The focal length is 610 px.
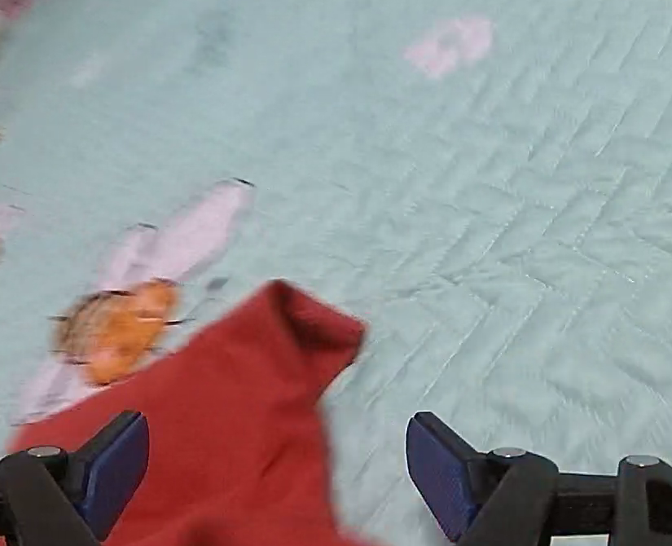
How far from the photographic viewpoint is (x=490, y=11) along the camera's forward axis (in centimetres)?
31.0

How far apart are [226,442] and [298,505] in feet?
0.138

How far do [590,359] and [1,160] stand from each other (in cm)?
68.0

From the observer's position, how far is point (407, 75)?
0.314 m

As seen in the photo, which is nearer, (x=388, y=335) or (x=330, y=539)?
(x=330, y=539)

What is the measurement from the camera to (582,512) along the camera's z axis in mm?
79

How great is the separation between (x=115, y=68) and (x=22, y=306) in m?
0.305

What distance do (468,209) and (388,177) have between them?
4.9 centimetres

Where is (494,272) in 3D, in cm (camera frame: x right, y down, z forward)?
(5.8, 0.0, 21.8)

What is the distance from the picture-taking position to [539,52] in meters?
0.270

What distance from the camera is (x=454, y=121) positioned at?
10.80 inches

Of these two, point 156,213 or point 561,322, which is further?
point 156,213

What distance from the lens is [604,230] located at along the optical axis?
0.663 feet

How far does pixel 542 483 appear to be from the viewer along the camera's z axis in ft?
0.266

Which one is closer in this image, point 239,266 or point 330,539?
point 330,539

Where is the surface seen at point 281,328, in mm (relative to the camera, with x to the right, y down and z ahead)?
(-21, 22, 235)

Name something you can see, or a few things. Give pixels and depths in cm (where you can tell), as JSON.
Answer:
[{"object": "bedspread", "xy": [606, 155], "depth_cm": 21.9}, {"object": "red garment", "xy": [248, 399]}]

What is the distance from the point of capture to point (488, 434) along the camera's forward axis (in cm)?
18.3
